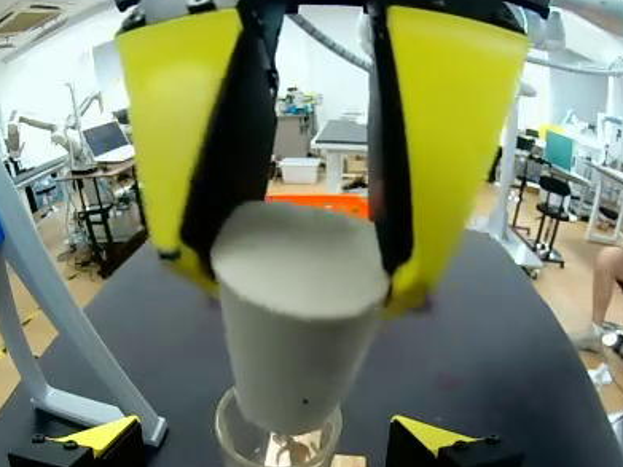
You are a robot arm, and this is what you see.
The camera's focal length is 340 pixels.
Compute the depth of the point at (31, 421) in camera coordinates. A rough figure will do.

Looks like 0.2 m.

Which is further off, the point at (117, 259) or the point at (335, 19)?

The point at (335, 19) is more distant.

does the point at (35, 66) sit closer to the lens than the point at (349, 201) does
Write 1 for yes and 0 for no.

0

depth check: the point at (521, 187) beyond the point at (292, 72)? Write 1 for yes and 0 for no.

0

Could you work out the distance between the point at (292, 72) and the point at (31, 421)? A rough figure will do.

Roughly 5.1 m.

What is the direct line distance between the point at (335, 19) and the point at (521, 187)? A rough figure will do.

Just about 3.5 m.

